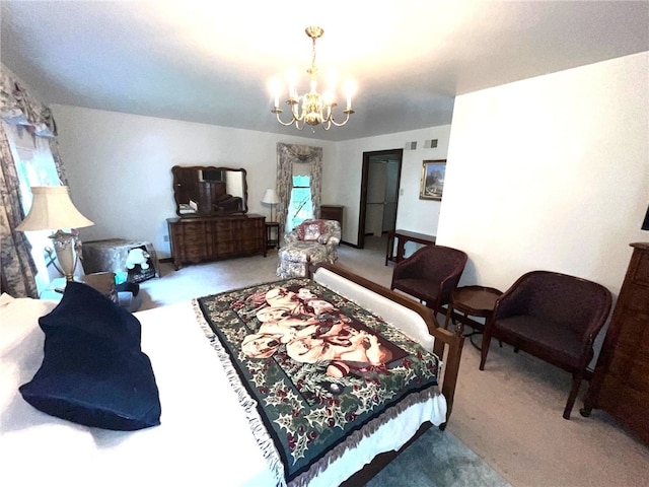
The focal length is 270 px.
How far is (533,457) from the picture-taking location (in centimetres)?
151

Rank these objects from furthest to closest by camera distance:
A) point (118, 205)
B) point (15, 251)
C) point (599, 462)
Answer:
1. point (118, 205)
2. point (15, 251)
3. point (599, 462)

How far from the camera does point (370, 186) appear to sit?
6684mm

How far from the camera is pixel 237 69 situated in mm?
2215

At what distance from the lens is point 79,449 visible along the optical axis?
81 cm

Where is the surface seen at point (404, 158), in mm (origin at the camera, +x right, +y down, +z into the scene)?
(1459, -1551, 4859)

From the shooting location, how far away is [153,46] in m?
1.86

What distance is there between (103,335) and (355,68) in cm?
240

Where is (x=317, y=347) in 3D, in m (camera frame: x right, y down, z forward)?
(-0.03, 0.55, 1.40)

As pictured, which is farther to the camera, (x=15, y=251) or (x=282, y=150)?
(x=282, y=150)

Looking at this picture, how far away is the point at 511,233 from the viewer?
2543 mm

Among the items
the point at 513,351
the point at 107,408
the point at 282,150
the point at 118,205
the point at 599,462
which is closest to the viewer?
the point at 107,408

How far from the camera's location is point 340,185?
6344 millimetres

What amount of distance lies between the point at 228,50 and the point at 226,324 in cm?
189

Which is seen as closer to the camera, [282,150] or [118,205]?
[118,205]

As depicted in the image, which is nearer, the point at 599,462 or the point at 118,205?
the point at 599,462

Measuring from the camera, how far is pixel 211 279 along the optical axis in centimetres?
394

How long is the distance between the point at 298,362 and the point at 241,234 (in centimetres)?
395

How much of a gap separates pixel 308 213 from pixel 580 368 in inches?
200

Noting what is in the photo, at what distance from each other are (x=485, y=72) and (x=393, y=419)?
8.59ft

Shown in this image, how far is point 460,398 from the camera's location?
6.28ft

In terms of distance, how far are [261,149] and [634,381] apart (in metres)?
5.48

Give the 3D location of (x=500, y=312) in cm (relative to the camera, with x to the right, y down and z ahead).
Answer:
(141, 56, 212)
